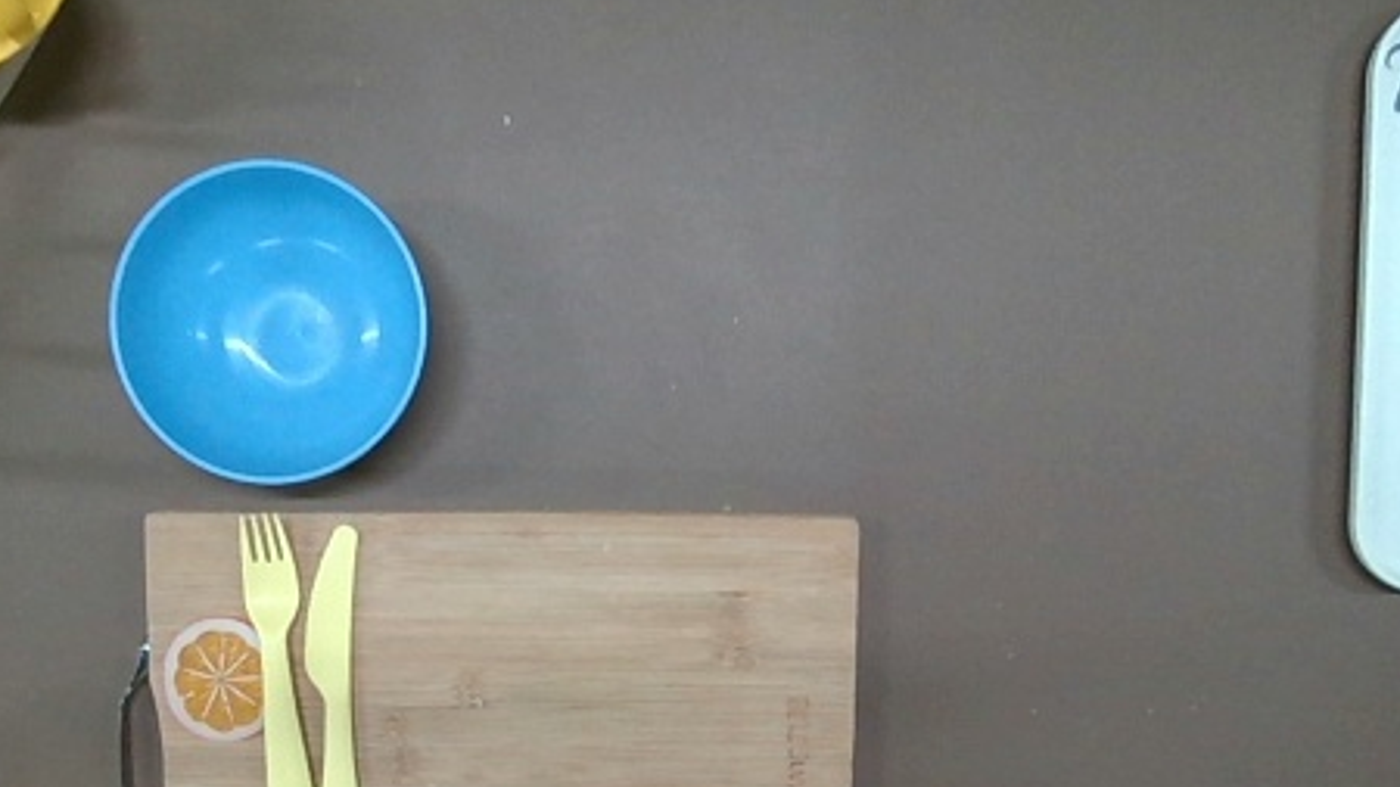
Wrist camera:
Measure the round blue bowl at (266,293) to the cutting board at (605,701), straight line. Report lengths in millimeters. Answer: Approximately 240 millimeters.
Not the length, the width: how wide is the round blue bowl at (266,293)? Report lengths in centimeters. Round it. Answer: Approximately 13 centimeters.
